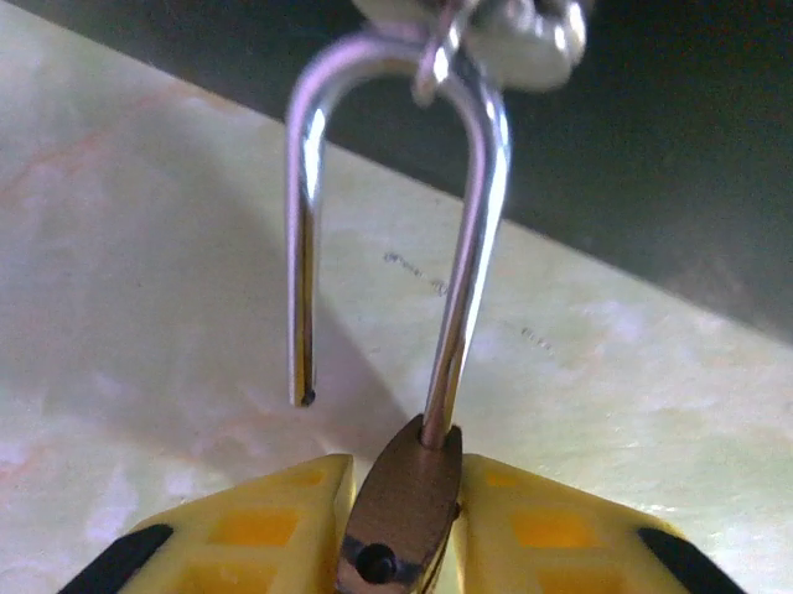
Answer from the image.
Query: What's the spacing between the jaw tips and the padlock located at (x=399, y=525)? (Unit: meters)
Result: 0.022 m
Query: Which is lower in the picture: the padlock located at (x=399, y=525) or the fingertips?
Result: the padlock located at (x=399, y=525)
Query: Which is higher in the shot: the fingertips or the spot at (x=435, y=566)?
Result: the fingertips
